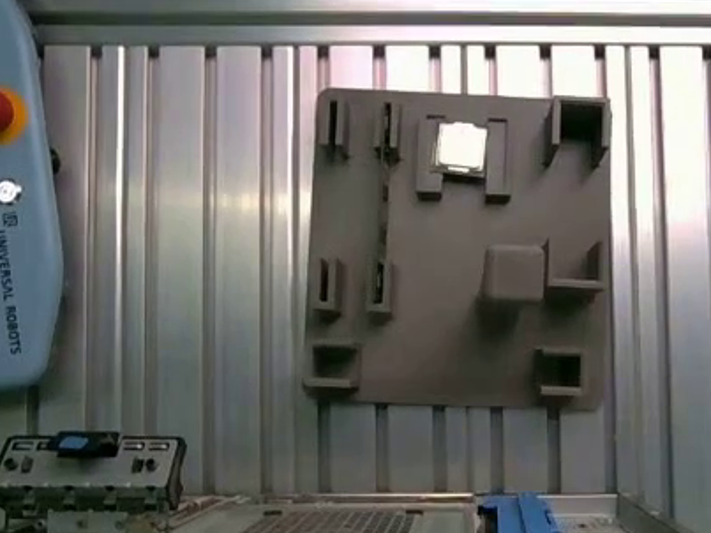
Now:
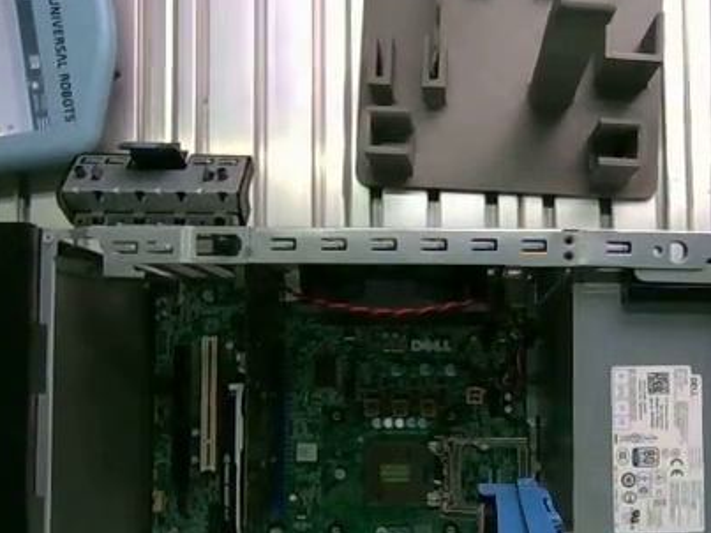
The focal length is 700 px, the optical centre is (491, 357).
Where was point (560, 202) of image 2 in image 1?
[507, 413]
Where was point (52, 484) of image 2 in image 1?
out of view
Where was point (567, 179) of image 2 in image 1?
[514, 390]
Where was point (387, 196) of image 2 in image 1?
[335, 411]
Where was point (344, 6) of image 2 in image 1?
[293, 217]
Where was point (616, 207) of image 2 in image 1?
[564, 416]
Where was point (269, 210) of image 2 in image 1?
[217, 425]
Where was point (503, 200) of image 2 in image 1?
[451, 412]
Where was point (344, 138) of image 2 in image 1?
[292, 351]
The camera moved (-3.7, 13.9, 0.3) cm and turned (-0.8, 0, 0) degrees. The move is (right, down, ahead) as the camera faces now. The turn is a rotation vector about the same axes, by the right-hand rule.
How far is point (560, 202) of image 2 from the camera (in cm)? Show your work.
Match in image 1: (507, 413)
Lens distortion: small
Without the rotation = (507, 413) rotated by (0.8, 0, 0) degrees = (507, 403)
Disparity in y = 403 - 202 = 201 px
Pixels from centre = 403 - 357 = 46 px
Depth = (focal length × move down - pixels from centre × move ahead) / disparity = (700 × 13.9 - 46 × 0.3) / 201 = (9730 - 13.8) / 201 = 9716.2 / 201 = 48.3 cm
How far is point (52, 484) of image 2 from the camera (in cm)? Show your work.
Match in image 1: out of view, so can't triangulate
Estimated depth ≈ 30.3 cm
